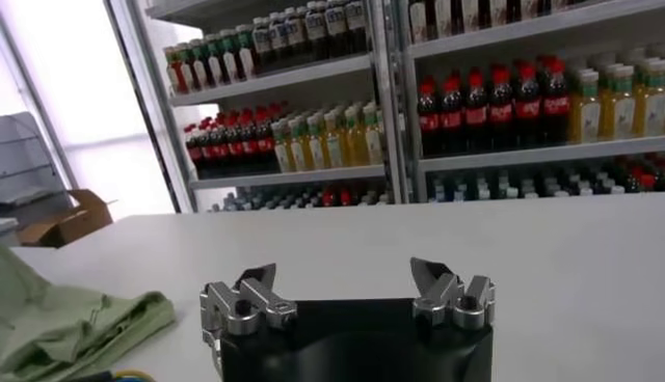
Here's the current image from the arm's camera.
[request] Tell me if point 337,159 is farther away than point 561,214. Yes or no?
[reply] Yes.
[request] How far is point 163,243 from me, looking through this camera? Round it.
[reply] Estimated at 70 cm.
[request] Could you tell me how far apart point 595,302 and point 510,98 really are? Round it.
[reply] ~82 cm
